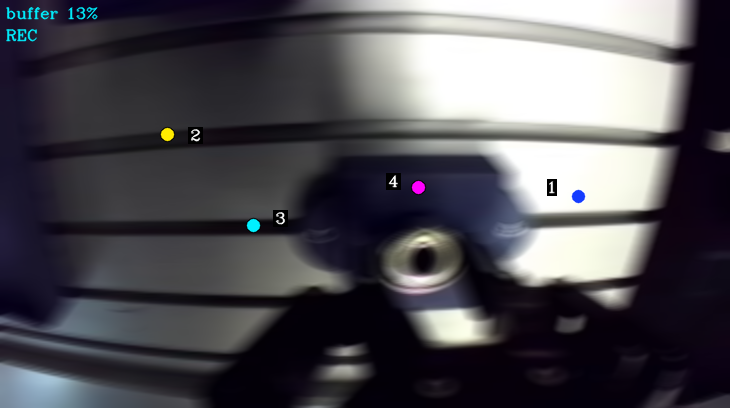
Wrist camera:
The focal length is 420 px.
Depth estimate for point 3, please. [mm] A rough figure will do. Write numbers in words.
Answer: Two hundred twenty millimetres.
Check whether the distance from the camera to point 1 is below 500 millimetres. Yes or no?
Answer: Yes.
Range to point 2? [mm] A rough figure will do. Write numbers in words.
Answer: One hundred ninety-seven millimetres.
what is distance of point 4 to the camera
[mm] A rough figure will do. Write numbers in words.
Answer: One hundred seventy-six millimetres.
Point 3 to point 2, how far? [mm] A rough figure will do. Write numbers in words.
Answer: Sixty-seven millimetres.
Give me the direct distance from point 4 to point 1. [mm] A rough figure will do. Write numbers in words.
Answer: One hundred one millimetres.
